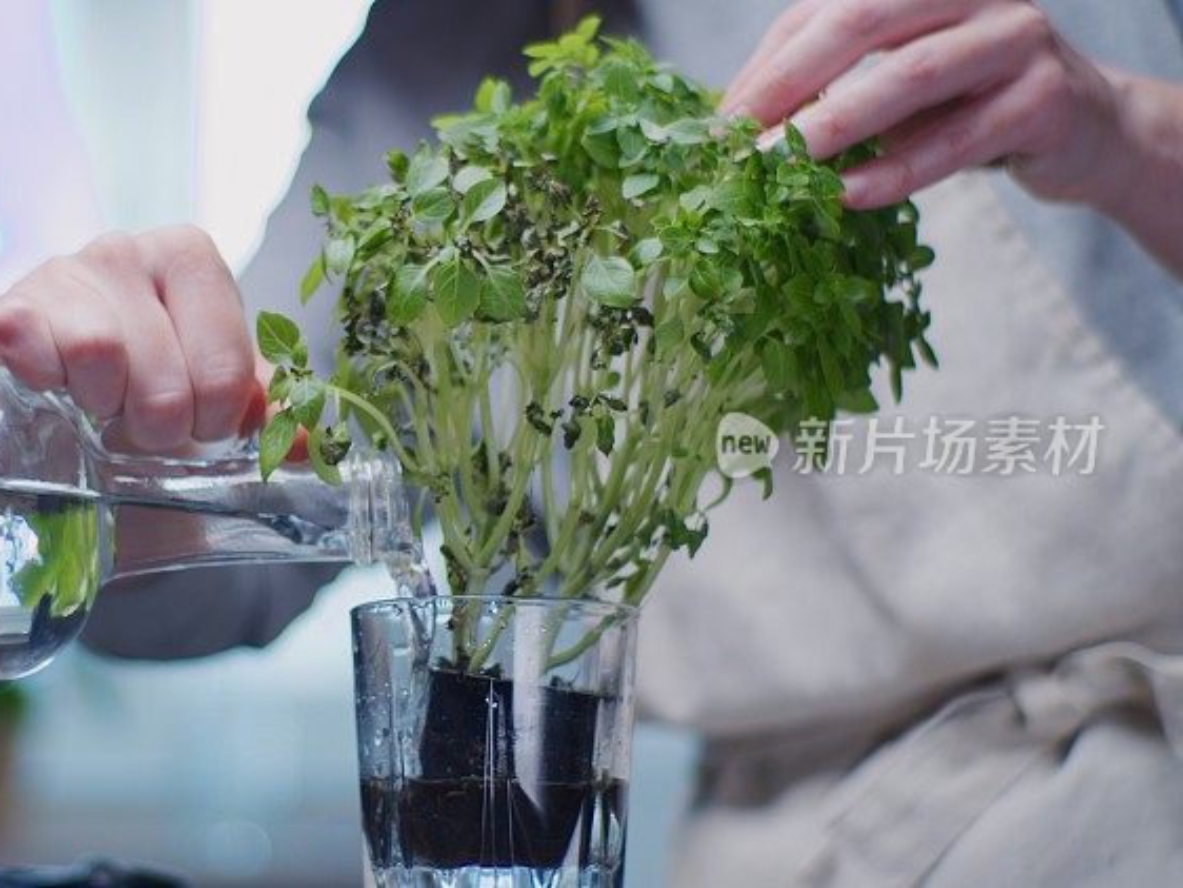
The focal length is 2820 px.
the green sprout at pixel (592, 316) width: 210 millimetres
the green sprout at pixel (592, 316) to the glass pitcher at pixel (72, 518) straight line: 174 millimetres
